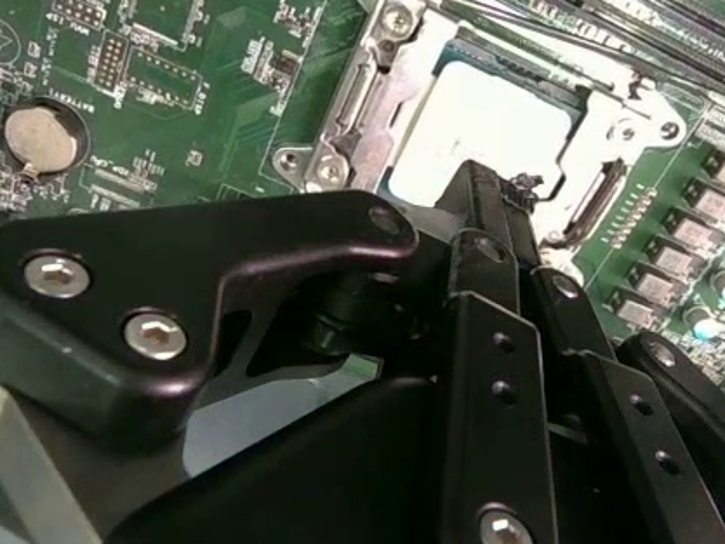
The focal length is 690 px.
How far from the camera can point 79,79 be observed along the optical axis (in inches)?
7.80

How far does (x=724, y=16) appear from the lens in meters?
0.167

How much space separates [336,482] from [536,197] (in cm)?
13.8

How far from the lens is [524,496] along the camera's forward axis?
68 mm

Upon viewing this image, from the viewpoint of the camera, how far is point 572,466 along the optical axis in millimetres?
86

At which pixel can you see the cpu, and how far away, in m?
(478, 120), 0.182 m

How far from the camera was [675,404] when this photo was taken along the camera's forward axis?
4.11 inches

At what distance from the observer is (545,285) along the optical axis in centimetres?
12.0

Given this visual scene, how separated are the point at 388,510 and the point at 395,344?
43mm

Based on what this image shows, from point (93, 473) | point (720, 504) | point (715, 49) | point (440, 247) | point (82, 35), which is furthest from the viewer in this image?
point (82, 35)

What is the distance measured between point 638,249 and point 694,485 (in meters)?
0.137

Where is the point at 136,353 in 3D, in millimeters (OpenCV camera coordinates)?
(-22, 8, 70)

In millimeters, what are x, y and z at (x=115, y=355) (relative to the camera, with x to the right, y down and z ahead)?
(-23, 8, 69)

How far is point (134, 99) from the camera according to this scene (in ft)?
0.654

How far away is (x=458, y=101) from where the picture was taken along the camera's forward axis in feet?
0.593

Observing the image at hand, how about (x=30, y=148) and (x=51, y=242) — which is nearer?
(x=51, y=242)

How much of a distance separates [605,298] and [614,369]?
0.408ft

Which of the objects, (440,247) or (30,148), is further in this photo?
(30,148)
